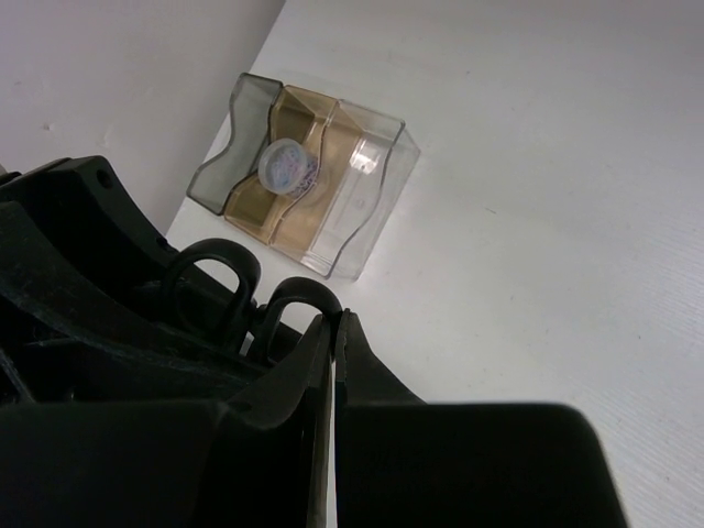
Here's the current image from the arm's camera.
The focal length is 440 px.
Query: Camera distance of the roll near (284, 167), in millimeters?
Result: About 463 mm from the camera.
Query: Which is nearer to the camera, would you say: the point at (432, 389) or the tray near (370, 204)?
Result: I'd say the point at (432, 389).
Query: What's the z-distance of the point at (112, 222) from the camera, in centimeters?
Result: I'd estimate 15.3 cm.
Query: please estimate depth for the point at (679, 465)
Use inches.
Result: Depth: 11.9 in.
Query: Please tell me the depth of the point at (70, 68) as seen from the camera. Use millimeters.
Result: I'd estimate 476 mm.
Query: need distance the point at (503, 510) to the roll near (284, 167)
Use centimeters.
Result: Approximately 45.9 cm.
